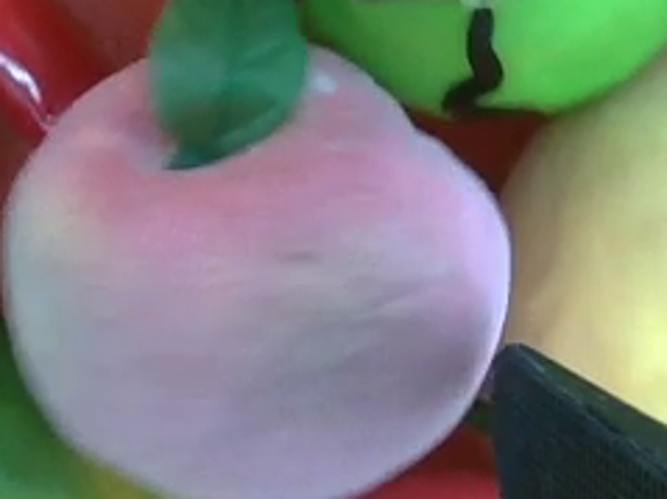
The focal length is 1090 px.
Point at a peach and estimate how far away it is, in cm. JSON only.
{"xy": [258, 327], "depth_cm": 14.6}
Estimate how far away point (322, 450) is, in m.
0.15
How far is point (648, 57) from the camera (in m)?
0.16
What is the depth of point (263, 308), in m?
0.14
